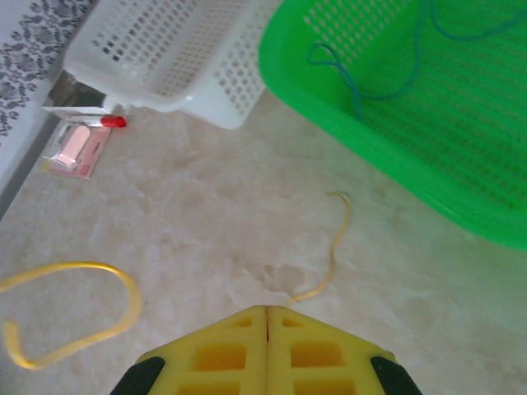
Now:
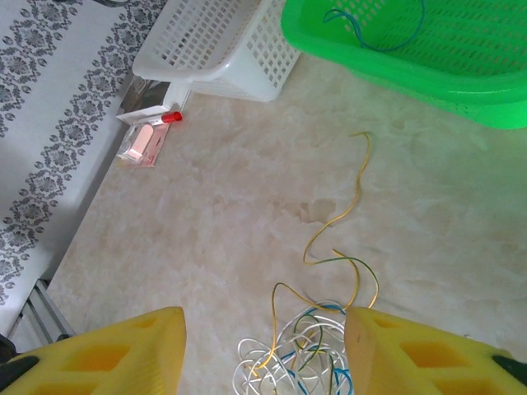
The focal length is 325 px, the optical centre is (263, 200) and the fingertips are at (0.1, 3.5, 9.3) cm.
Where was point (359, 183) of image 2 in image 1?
[333, 255]
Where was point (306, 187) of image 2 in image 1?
[272, 246]
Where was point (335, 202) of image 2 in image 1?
[304, 272]
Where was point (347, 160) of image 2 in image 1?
[321, 222]
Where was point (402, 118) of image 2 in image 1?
[384, 185]
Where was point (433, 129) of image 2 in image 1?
[418, 206]
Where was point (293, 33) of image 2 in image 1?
[272, 75]
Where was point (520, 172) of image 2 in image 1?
[508, 278]
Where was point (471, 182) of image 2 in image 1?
[456, 279]
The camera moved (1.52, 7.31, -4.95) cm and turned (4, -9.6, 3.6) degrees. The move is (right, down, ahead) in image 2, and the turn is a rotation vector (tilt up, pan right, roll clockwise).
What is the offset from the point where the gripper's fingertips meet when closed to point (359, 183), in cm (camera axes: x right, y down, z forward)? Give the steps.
In image 1: (333, 255)
Lens distortion: small
With the camera's turn undone = (333, 255) rotated by (-4, 9.6, -3.6) degrees = (399, 276)
Parallax in y = 276 - 183 = 93 px
Pixels from centre = 276 - 200 = 76 px
Depth = (focal length × move down - pixels from centre × move ahead) / parallax = (325 × 7.31 - 76 × (-4.95)) / 93 = (2375.75 - (-376.2)) / 93 = 2751.95 / 93 = 29.6 cm
Right of the camera = (x - centre x) × depth / focal length = (359 - 263) × 29.6 / 325 = 8.7 cm
Down from the camera = (y - centre y) × depth / focal length = (183 - 200) × 29.6 / 325 = -1.5 cm
Offset = (right, down, depth) - fingertips = (8.7, -1.5, 29.6) - (0.1, 3.5, 9.3) = (8.6, -5.0, 20.3) cm
Between the fingers? no
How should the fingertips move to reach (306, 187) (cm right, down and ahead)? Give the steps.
In image 1: (272, 246)
Lens distortion: small
With the camera's turn undone = (272, 246) rotated by (-4, 9.6, -3.6) degrees = (331, 268)
Parallax in y = 268 - 187 = 81 px
Pixels from centre = 268 - 200 = 68 px
Depth = (focal length × move down - pixels from centre × move ahead) / parallax = (325 × 7.31 - 68 × (-4.95)) / 81 = (2375.75 - (-336.6)) / 81 = 2712.35 / 81 = 33.5 cm
Right of the camera = (x - centre x) × depth / focal length = (306 - 263) × 33.5 / 325 = 4.4 cm
Down from the camera = (y - centre y) × depth / focal length = (187 - 200) × 33.5 / 325 = -1.3 cm
Offset = (right, down, depth) - fingertips = (4.4, -1.3, 33.5) - (0.1, 3.5, 9.3) = (4.3, -4.8, 24.2) cm
Between the fingers? no
